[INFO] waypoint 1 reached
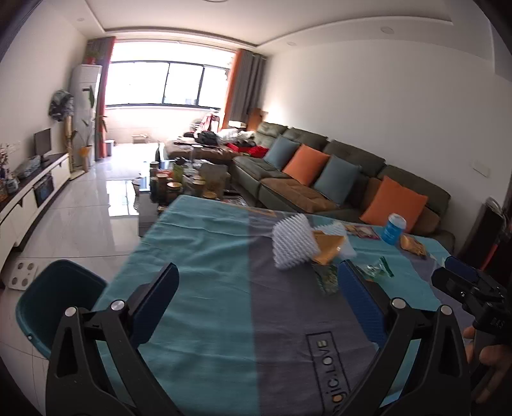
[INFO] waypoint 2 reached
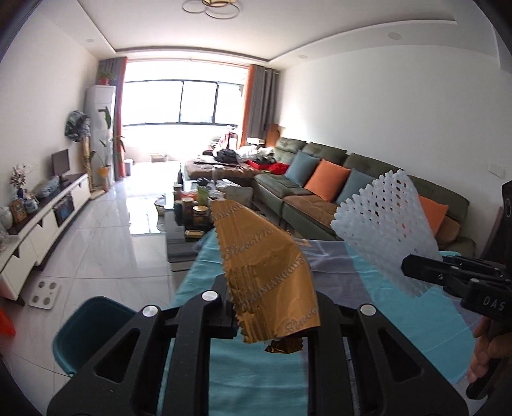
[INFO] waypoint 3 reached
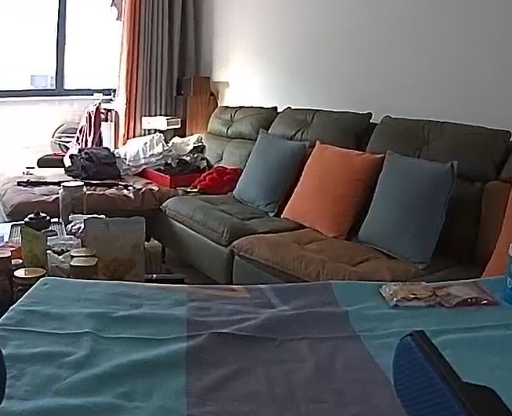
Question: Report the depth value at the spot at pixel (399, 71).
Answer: ~7.7 feet.

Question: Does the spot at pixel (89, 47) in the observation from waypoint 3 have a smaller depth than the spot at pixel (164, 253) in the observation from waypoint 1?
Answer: No.

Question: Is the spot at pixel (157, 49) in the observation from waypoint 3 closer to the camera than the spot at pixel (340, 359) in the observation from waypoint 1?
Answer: No.

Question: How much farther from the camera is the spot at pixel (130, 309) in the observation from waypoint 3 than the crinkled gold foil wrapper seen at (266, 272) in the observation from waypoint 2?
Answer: 1.3 feet.

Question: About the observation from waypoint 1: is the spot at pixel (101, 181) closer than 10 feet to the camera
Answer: Yes.

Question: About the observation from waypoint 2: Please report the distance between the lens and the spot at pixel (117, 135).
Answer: ~8.8 feet.

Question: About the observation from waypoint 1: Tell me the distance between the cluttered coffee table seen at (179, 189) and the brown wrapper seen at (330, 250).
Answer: ~3.1 feet.

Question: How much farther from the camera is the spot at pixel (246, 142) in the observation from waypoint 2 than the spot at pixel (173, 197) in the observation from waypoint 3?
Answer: 3.8 feet.

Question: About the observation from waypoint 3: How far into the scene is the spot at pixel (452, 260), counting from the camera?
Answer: ~5.6 feet.

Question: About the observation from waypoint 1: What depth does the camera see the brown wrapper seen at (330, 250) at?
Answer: ~1.1 feet.

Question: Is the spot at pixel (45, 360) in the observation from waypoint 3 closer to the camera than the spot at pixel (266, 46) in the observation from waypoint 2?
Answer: Yes.

